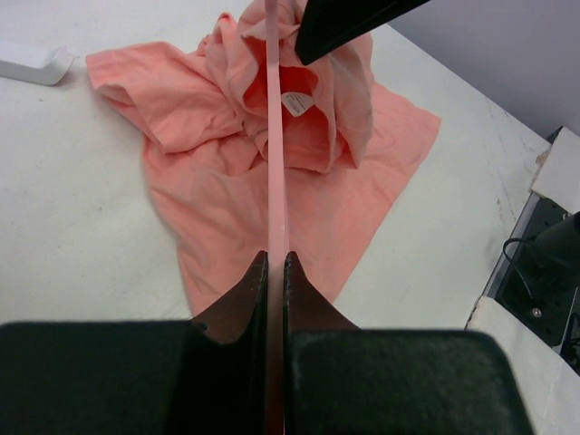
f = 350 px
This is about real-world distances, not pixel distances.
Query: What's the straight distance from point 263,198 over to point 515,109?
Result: 52.2 centimetres.
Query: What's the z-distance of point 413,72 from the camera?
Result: 55.1 centimetres.
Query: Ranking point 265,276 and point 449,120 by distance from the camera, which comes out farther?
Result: Point 449,120.
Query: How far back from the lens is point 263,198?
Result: 30.8 centimetres.
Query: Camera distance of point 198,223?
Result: 29.5 centimetres.
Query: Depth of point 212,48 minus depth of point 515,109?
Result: -26.3 centimetres.
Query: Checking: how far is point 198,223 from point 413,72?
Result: 43.8 centimetres.
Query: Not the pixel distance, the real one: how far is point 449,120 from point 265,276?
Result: 48.1 centimetres.
